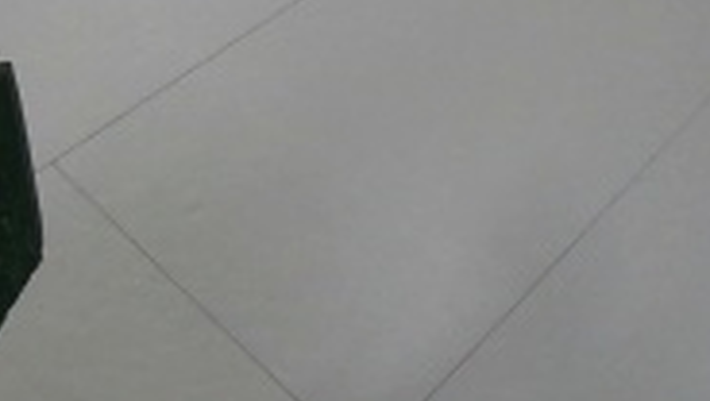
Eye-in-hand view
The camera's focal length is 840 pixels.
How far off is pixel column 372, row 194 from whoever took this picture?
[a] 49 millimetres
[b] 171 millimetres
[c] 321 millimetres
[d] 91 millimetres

b

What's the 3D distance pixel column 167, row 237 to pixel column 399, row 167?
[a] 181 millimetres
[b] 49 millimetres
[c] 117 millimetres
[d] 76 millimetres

b

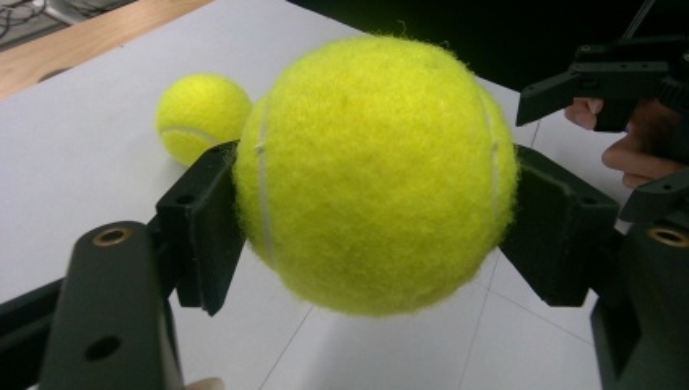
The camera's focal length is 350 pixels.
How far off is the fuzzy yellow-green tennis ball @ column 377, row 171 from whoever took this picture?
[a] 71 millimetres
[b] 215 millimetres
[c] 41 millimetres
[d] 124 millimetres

a

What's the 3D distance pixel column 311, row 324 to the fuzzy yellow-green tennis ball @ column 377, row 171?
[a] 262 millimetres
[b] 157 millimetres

b

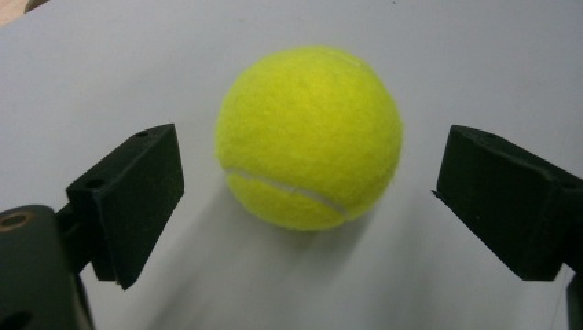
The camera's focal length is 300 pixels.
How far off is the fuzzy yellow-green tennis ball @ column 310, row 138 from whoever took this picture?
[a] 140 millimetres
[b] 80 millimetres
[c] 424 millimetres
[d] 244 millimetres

b

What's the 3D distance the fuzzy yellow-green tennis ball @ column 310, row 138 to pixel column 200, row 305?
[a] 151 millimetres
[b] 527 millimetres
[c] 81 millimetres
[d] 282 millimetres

c

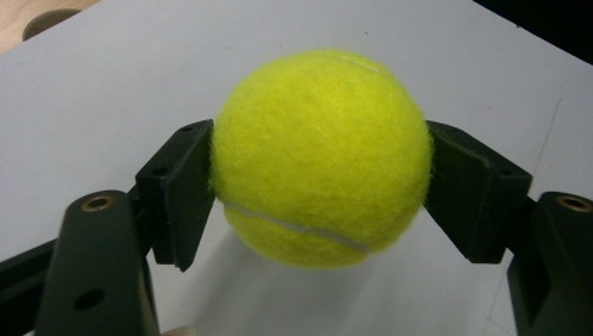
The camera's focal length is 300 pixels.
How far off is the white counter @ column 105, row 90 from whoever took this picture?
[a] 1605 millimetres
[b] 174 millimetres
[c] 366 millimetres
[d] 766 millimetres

b

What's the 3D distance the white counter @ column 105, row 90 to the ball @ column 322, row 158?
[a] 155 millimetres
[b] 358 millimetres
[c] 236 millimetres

a

